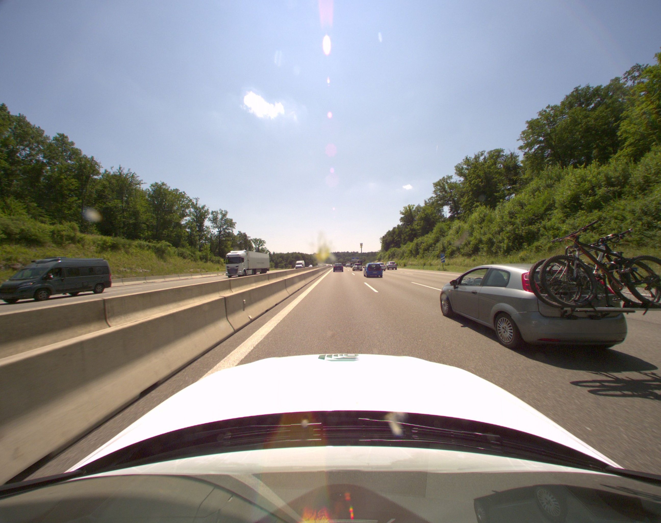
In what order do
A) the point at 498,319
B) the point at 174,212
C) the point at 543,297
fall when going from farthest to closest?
the point at 174,212 > the point at 498,319 > the point at 543,297

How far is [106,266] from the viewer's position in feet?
62.7

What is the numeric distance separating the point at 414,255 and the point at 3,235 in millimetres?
71762

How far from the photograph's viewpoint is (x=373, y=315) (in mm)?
7112

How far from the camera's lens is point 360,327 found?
5.76m

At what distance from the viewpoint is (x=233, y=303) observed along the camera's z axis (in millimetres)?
5872

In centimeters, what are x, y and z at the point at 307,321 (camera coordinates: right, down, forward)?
(-72, 160, 657)

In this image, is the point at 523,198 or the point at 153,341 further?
the point at 523,198

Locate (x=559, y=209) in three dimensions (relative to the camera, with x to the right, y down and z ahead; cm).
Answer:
(2610, -584, 2874)

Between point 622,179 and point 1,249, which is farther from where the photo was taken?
point 1,249

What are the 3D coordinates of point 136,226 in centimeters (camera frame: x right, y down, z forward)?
(-4797, -801, 5985)

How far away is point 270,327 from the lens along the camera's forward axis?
235 inches

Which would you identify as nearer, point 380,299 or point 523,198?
point 380,299

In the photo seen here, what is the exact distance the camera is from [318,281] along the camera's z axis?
20.2 meters

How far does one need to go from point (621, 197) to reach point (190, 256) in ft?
223

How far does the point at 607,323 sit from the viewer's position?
113 inches

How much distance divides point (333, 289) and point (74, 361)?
477 inches

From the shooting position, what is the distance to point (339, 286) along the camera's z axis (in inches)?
620

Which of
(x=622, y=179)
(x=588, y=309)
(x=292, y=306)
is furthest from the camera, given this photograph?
(x=622, y=179)

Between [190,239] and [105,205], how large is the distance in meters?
25.6

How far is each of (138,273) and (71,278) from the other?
2430 cm

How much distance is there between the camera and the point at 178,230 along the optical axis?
74.0 m

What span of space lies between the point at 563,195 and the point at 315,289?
29.6 meters
